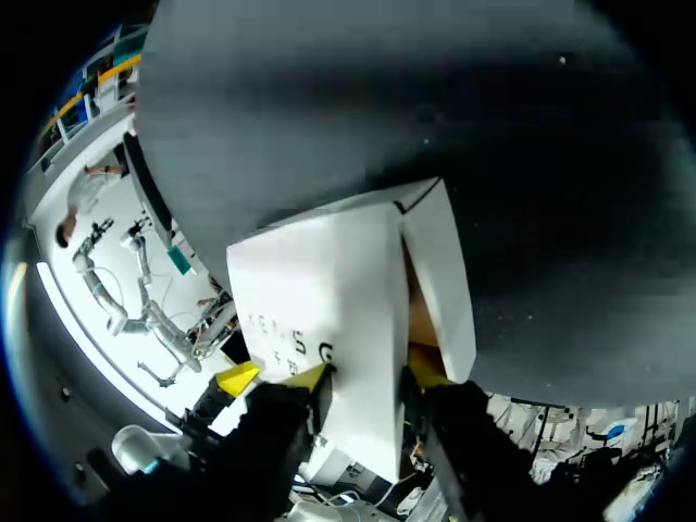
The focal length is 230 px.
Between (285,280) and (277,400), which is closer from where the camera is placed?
(277,400)

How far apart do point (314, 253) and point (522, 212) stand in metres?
0.095

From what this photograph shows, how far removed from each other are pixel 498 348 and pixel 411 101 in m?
0.167

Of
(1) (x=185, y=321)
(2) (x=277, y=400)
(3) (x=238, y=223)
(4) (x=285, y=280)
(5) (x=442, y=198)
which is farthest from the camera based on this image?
(1) (x=185, y=321)

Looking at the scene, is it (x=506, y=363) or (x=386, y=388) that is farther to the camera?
(x=506, y=363)

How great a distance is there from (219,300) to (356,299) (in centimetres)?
213.3

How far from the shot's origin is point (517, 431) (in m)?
1.903

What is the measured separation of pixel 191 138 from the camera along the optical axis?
0.169 meters

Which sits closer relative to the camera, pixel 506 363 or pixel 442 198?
pixel 442 198

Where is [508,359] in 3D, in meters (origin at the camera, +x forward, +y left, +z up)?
(0.146, -0.114, -0.064)

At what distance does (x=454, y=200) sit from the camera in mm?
95

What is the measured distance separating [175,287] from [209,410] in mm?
2842

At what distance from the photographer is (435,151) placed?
8.4 cm

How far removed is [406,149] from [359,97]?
3.4 centimetres

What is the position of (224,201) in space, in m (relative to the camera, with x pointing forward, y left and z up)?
(0.220, 0.163, 0.090)

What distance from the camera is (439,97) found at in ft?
0.213

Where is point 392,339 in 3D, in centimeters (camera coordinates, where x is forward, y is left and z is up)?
(8.5, -1.1, -2.4)

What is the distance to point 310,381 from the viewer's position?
91 millimetres

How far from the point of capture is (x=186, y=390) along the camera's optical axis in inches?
83.97

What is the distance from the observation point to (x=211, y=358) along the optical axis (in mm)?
2558

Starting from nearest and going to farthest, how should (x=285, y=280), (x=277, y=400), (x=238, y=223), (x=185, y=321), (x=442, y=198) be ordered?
(x=277, y=400)
(x=442, y=198)
(x=285, y=280)
(x=238, y=223)
(x=185, y=321)

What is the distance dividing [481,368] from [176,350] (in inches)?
66.29

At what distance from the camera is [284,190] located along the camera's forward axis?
0.502ft
